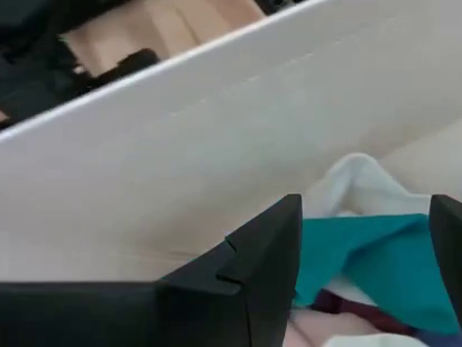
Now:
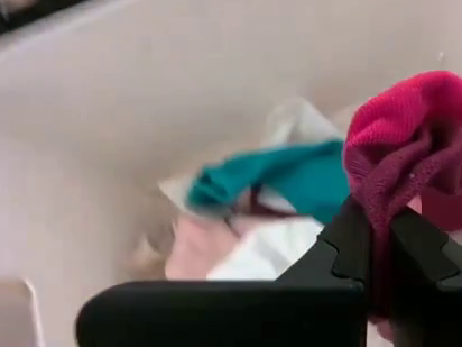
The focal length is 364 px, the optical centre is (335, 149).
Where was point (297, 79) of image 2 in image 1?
[359, 114]
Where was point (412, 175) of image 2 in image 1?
moved
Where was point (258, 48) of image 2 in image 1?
[326, 86]
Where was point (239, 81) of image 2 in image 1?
[295, 122]
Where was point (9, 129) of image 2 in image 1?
[3, 206]
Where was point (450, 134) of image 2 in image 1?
moved
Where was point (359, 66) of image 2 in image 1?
[427, 97]
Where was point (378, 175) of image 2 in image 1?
moved
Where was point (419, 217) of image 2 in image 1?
on the gripper
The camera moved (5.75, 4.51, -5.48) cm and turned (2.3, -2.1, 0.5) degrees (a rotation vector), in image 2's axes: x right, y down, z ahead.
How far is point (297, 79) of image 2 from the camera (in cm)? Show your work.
Match in image 1: (359, 114)
Lens distortion: small
Without the rotation = (359, 114) rotated by (-2.3, 2.1, -0.5) degrees = (372, 128)
Disparity in x = 372 - 297 = 75 px
Pixels from centre = 372 - 335 = 37 px
Depth = (focal length · move right - pixels from centre · move ahead) / disparity = (364 · 5.75 - 37 · (-5.48)) / 75 = (2093 - (-202.76)) / 75 = 2295.76 / 75 = 30.6 cm
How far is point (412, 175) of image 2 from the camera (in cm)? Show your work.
Match in image 1: it moved, so can't triangulate
Depth ≈ 9.9 cm
